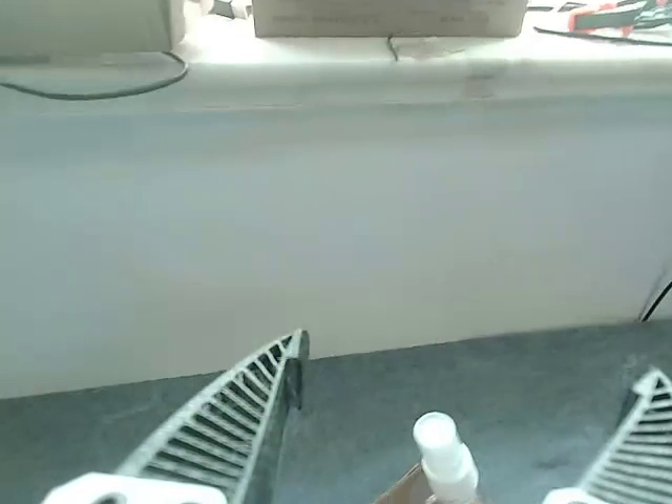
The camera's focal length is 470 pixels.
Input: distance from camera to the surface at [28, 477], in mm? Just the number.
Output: 348
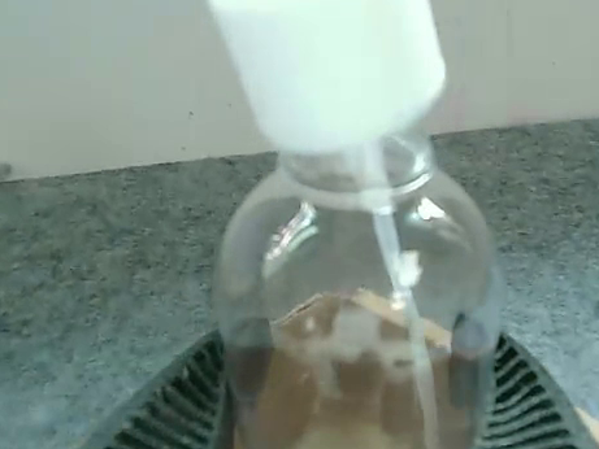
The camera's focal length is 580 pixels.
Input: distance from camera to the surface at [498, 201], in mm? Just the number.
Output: 242
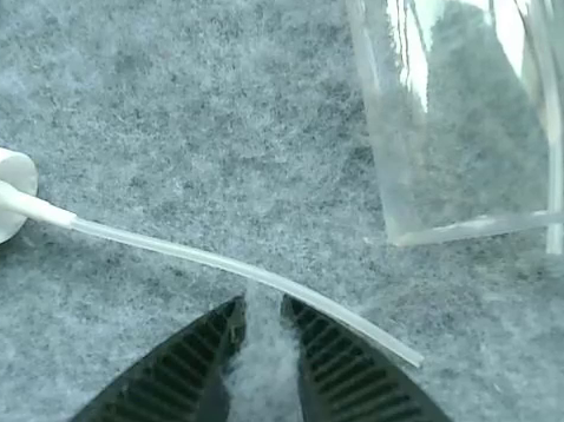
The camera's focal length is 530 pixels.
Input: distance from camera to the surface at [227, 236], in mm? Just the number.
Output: 136
